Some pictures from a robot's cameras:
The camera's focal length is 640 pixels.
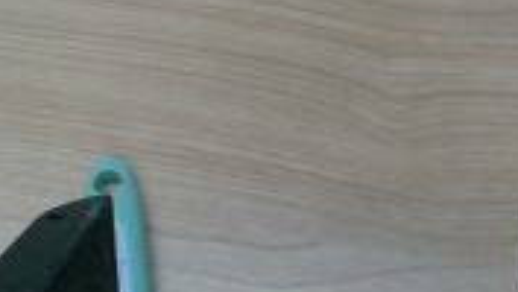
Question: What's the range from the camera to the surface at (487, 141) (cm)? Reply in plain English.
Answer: Estimated at 17.6 cm.

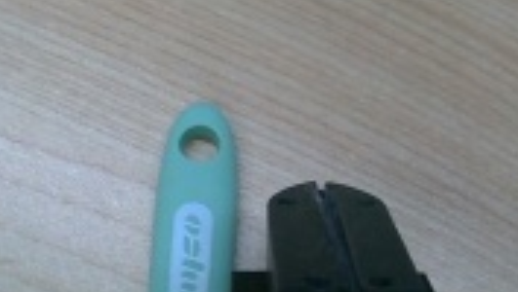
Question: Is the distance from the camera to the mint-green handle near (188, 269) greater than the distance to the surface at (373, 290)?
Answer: Yes

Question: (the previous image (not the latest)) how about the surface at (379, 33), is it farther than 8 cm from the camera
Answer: Yes

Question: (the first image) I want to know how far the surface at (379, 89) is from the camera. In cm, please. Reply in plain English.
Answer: Estimated at 18.7 cm.

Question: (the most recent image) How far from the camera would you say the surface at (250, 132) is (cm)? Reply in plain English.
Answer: Somewhere near 13.0 cm.

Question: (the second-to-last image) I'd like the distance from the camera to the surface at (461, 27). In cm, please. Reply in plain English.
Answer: 19.7 cm.

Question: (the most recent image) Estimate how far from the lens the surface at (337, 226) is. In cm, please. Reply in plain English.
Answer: That's 9.0 cm.

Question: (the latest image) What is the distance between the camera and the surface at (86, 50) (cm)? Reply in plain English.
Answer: Looks like 13.5 cm.

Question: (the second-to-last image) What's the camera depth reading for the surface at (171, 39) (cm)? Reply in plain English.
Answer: Close to 20.0 cm.

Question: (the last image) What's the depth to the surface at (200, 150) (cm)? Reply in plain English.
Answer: It's roughly 12.8 cm from the lens.

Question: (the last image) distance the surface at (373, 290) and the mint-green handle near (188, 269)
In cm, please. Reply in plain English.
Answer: Estimated: 4.8 cm.

